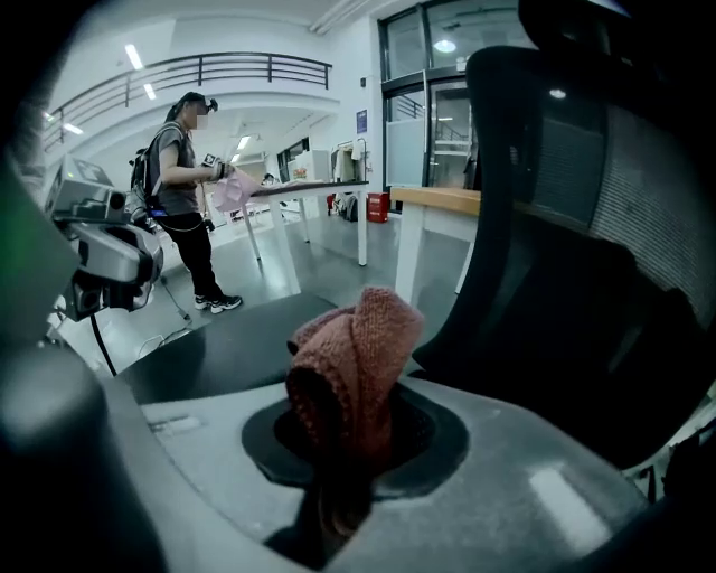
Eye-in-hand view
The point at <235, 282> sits 146 centimeters from the camera.
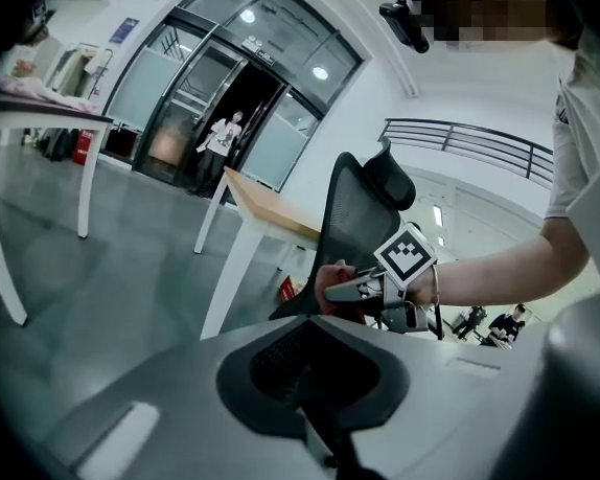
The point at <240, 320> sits 89 centimeters from the camera.
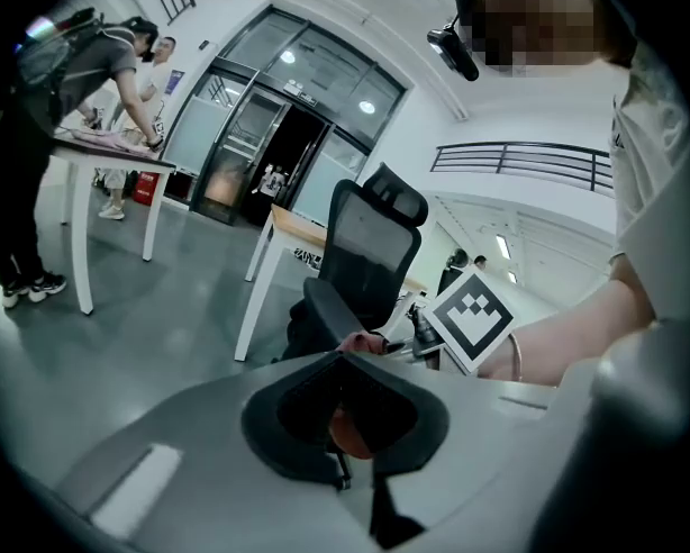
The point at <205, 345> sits 70 centimeters from the camera.
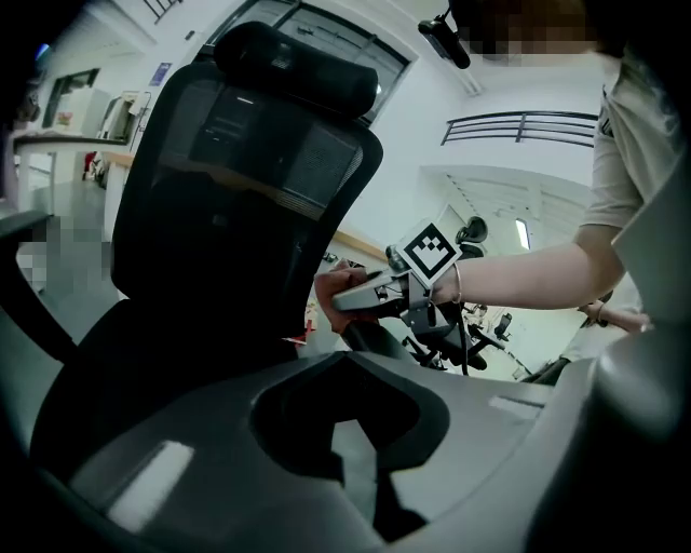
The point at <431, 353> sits 111 centimeters from the camera.
